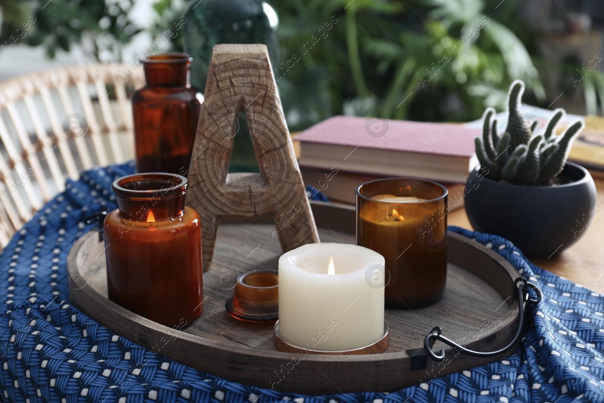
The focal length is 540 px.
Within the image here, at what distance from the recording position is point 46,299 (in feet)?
1.91

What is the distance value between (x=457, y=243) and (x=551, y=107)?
121 inches

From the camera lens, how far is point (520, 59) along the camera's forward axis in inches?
101

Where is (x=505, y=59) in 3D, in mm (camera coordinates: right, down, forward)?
(970, -676, 2551)

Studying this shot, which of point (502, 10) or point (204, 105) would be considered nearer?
point (204, 105)

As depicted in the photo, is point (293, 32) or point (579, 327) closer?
point (579, 327)

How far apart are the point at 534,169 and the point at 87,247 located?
1.89 ft

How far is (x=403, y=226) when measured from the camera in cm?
57

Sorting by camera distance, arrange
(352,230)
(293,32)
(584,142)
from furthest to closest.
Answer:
1. (293,32)
2. (584,142)
3. (352,230)

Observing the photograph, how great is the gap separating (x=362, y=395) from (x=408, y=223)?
0.68ft

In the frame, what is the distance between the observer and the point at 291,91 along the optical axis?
8.10 ft

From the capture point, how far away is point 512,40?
2576mm

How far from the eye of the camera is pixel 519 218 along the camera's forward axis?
69 centimetres

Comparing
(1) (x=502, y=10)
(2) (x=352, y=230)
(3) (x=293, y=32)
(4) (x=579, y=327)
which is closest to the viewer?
(4) (x=579, y=327)

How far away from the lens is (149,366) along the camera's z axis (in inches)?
18.0

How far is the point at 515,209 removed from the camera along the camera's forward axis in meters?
0.69

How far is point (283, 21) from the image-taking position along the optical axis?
2.65m

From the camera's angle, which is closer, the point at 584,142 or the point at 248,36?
the point at 248,36

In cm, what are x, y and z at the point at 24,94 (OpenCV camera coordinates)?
(-58, -22, 113)

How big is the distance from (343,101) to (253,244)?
2314 millimetres

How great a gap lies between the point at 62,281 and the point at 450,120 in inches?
97.8

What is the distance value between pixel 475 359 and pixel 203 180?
1.20 ft

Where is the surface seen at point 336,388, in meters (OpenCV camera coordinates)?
(0.03, 0.15, 0.43)
